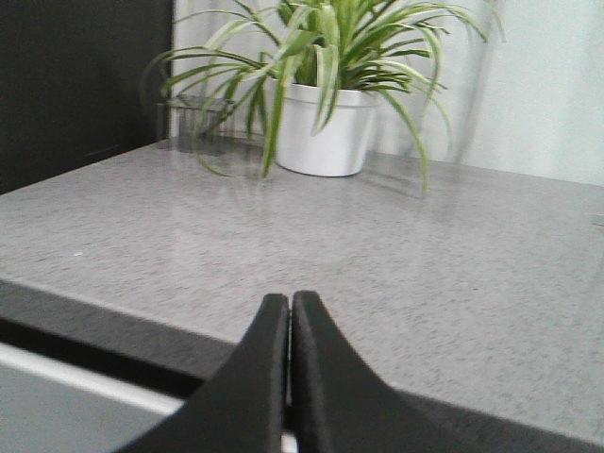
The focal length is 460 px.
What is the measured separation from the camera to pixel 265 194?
23.89 inches

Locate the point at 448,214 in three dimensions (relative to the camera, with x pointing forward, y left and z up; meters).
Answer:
(0.599, -0.203, -0.013)

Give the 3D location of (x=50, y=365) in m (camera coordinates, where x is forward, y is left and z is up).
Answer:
(0.382, 0.195, -0.132)

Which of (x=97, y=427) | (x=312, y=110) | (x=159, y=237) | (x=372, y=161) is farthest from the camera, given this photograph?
(x=372, y=161)

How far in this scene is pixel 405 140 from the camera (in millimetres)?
886

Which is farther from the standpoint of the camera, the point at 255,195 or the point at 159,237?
the point at 255,195

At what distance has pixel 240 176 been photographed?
672 mm

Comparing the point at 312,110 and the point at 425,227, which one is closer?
the point at 425,227

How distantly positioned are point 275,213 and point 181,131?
32.6 centimetres

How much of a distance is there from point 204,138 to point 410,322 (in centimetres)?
60.8

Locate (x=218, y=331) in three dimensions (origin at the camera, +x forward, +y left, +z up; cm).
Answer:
(33.2, 5.1, -9.0)

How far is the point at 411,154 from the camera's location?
0.888m

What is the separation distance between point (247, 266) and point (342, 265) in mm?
89

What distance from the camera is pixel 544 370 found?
32.1cm

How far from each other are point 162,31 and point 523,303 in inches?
30.19

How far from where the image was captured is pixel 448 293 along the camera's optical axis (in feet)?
1.346

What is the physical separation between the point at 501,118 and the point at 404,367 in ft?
2.107

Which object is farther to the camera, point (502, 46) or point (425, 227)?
point (502, 46)

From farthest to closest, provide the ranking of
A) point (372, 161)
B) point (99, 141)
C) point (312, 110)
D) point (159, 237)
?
point (372, 161)
point (99, 141)
point (312, 110)
point (159, 237)

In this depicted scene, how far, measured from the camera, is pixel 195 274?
40.3 centimetres

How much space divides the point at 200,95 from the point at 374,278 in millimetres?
566

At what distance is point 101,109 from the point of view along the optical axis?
0.762m

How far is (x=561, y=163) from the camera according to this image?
81.6 centimetres
